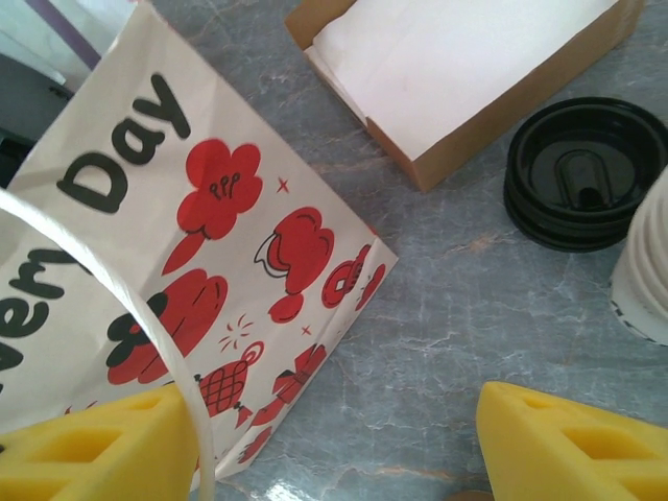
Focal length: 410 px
The gripper backs away from the bag located at x=161, y=169 by moving to the right.
Which way the bag located at x=161, y=169 moves to reach the napkin box located at x=428, y=169, left or right in the image: right.
Pushing the napkin box located at x=428, y=169 to the bag located at x=161, y=169 moves it, in depth from the camera, closer
